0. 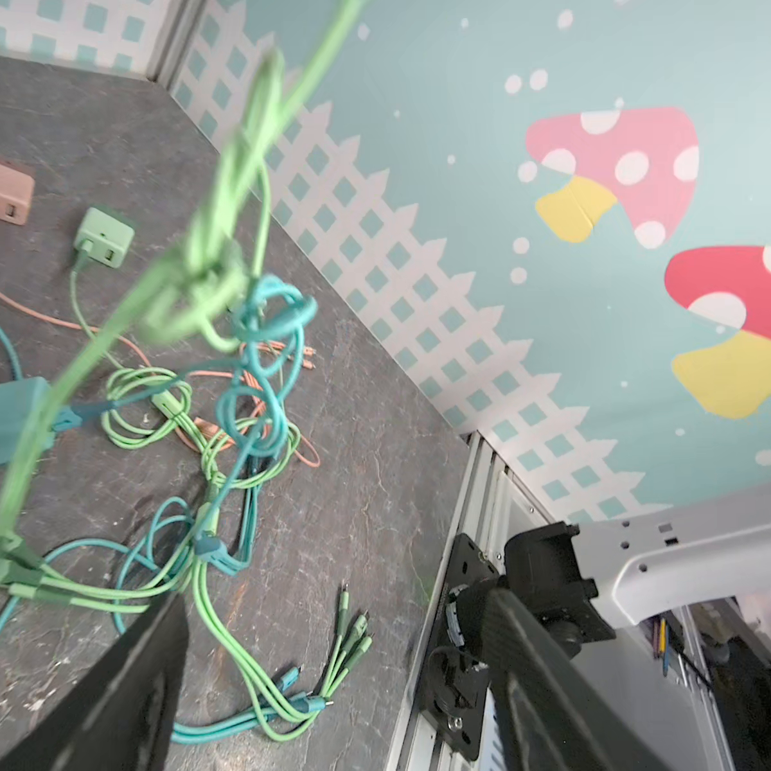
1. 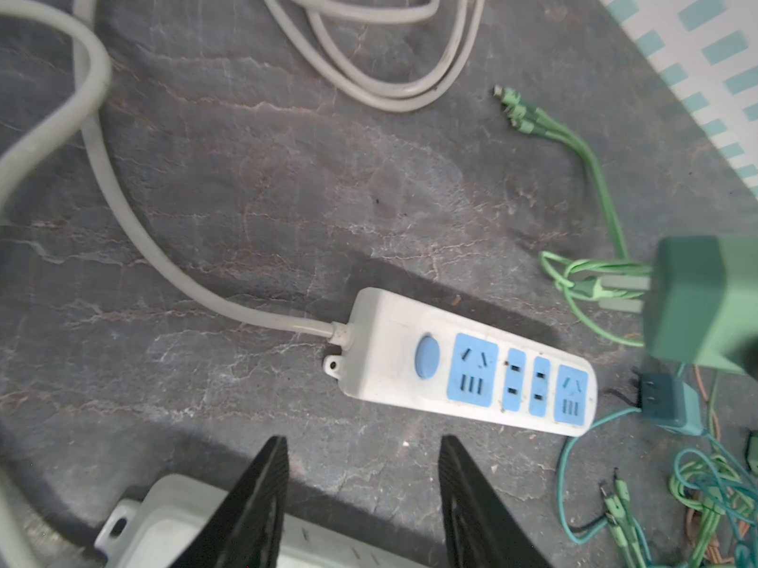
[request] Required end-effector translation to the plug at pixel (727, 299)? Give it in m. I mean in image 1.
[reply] Right by 0.112 m, up by 0.038 m, forward by 0.020 m
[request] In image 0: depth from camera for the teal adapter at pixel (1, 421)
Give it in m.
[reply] 0.254 m
